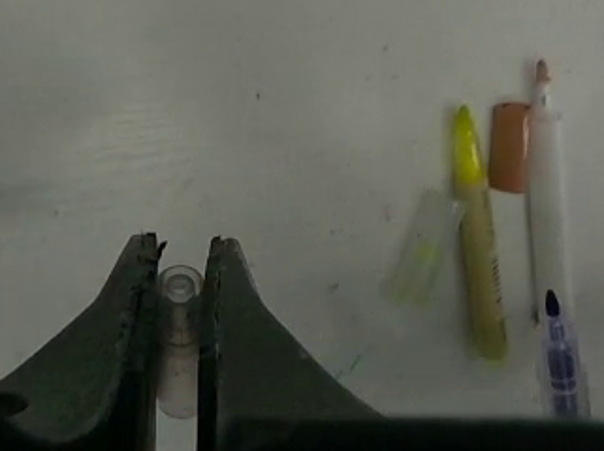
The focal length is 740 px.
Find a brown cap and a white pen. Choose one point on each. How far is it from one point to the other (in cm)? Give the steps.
Brown cap: at (512, 117), depth ≈ 24.8 cm
White pen: at (544, 155), depth ≈ 25.4 cm
Difference in the image plane ≈ 1.9 cm
Depth difference = 25.4 − 24.8 = 0.6 cm
Total distance = √(difference in the image plane² + depth difference²) = √(1.9² + 0.6²) = 2.0 cm
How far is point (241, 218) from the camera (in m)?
0.22
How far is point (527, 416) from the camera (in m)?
0.03
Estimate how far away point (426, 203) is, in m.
0.25
